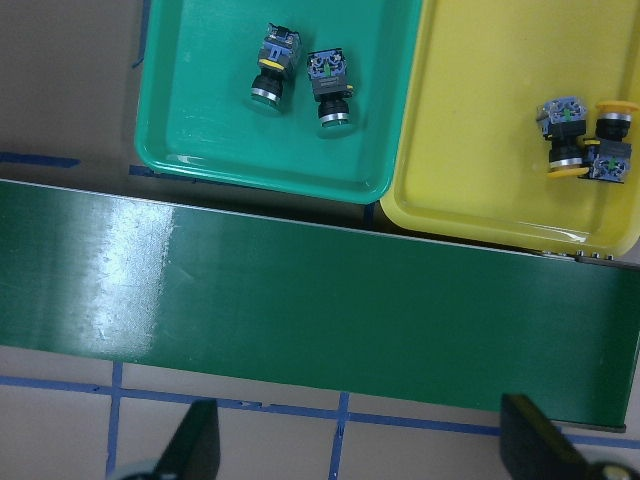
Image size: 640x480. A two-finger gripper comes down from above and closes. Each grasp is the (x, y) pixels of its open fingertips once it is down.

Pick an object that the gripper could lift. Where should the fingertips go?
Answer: [[249, 65], [302, 82]]

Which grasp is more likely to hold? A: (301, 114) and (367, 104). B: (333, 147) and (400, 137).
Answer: A

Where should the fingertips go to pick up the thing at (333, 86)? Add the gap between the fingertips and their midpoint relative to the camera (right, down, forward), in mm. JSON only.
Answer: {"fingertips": [[302, 99], [359, 86]], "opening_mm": 58, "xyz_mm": [9, -146, 462]}

